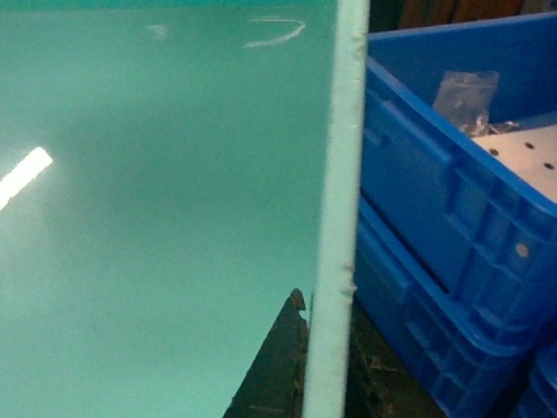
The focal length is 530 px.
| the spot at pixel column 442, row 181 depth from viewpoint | 45 centimetres. |
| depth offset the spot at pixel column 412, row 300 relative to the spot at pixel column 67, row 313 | 38 centimetres. |
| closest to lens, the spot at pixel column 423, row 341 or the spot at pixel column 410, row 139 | The spot at pixel column 410, row 139. |
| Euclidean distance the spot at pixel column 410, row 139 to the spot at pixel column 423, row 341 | 21 centimetres. |
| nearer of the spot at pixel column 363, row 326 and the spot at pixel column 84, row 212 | The spot at pixel column 363, row 326. |
